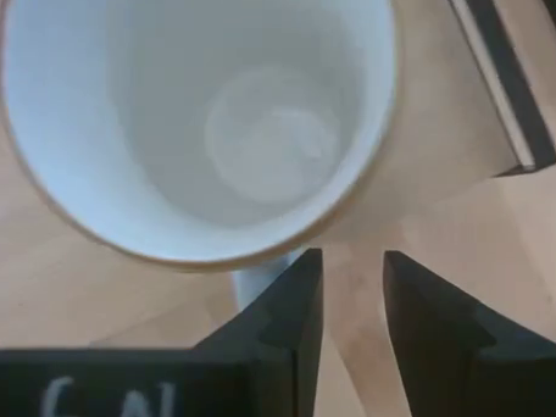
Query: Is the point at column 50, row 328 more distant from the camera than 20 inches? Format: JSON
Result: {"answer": false}
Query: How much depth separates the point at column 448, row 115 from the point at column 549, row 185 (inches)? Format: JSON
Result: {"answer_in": 4.8}
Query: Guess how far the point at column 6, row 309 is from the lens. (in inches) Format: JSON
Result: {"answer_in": 9.3}
